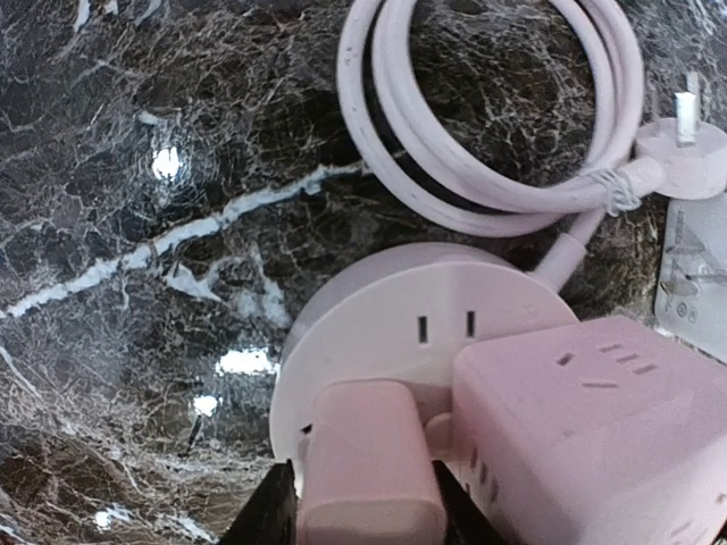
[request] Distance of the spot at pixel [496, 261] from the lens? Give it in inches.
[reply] ~3.9 in
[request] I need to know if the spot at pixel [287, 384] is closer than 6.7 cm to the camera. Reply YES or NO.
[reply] NO
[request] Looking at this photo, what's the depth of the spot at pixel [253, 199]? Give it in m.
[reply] ~0.115 m
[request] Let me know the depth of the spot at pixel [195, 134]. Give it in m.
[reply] ~0.109 m
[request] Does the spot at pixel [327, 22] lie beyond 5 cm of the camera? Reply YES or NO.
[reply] YES
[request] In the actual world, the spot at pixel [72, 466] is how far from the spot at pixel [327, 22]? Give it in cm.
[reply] ~21.6 cm
